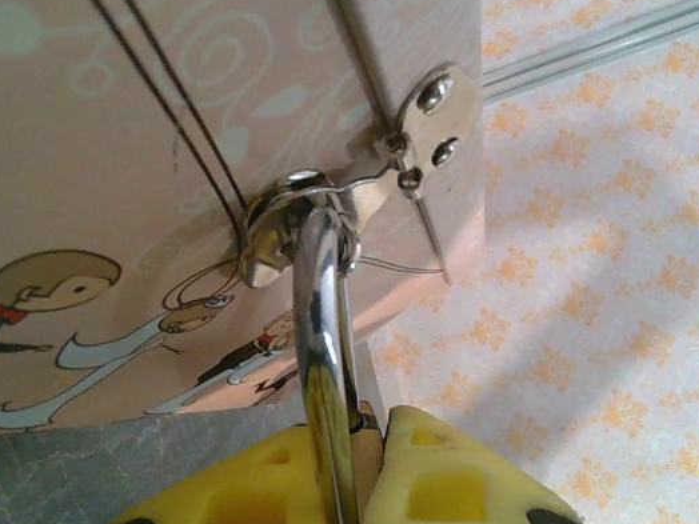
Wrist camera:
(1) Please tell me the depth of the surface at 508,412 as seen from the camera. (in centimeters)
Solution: It's about 68.2 centimeters away.
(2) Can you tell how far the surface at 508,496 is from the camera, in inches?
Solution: I'd estimate 2.6 inches.
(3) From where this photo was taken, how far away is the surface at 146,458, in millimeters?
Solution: 198 millimeters, roughly.
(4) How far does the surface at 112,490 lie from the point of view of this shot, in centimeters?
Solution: Maybe 17.6 centimeters.
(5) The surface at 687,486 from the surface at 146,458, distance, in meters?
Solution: About 0.664 meters.
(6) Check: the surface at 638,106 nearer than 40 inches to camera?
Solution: yep
